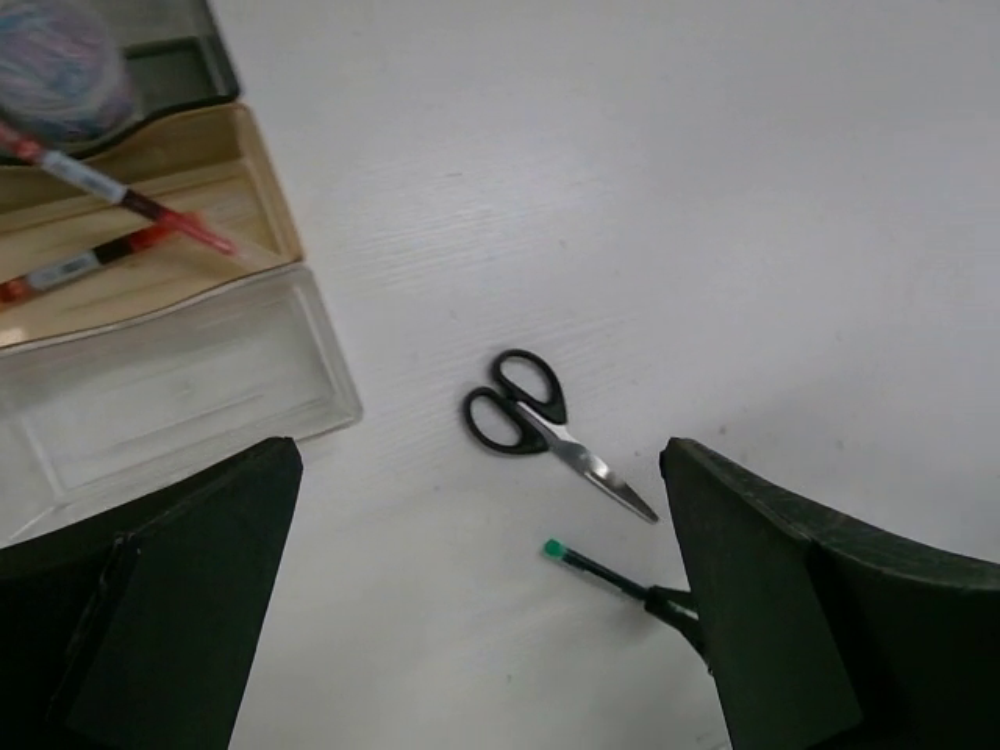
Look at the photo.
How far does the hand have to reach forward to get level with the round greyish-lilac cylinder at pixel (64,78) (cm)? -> Roughly 19.3 centimetres.
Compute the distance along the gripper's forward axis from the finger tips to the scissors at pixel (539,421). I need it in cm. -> I'd say 14.3 centimetres.
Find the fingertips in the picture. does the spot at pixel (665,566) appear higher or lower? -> The spot at pixel (665,566) is lower in the picture.
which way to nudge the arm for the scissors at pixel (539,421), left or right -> Right.
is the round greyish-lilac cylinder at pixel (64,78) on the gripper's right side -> no
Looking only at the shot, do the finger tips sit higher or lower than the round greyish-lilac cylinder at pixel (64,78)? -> In the shot, the finger tips appear lower than the round greyish-lilac cylinder at pixel (64,78).
